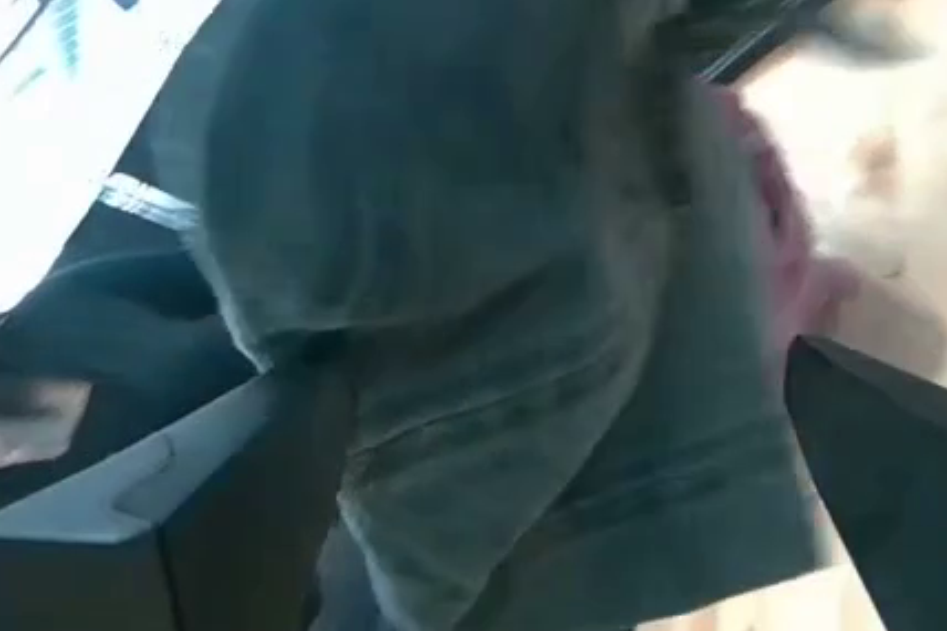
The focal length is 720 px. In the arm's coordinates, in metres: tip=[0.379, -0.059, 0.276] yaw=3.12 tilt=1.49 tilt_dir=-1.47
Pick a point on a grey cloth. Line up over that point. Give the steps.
Grey cloth: at (452, 160)
Spot straight below the gripper: (579, 377)
Error right in the picture ≈ 0.020 m, ignoring height (the point only appears left of the landing spot because of the viewpoint)
Error up in the picture ≈ 0.000 m
Picture right, in the arm's axes = (cos(yaw), sin(yaw)) = (cos(3.12), sin(3.12)) = (-1.000, 0.022)
Picture up, in the arm's axes = (-sin(yaw), cos(yaw)) = (-0.022, -1.000)
Move = error right · picture right + error up · picture up = 0.020 · (-1.000, 0.022) + 0.000 · (-0.022, -1.000) = (-0.020, 0.000) m
Target = tip + move = (0.379, -0.059) + (-0.020, 0.000) = (0.359, -0.059) m
Distance to move = √((-0.020)² + 0.000²) = 0.02000 m
Lined up already (within 0.02 m)? 0.02000 ≥ 0.02, so no
